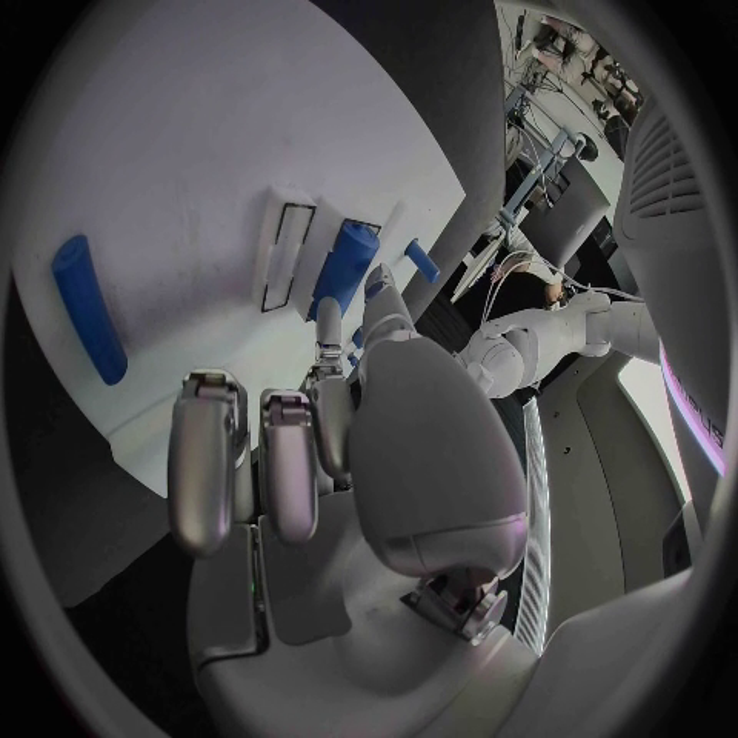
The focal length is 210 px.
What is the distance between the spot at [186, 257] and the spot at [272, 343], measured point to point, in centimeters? They're about 10 cm apart.
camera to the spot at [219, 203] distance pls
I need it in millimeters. It's roughly 62 mm from the lens.
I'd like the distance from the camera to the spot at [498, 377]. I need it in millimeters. About 287 mm from the camera.
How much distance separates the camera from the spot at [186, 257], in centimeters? Around 6 cm.
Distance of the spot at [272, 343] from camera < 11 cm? no
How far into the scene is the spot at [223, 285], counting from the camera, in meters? Estimated at 0.09 m.
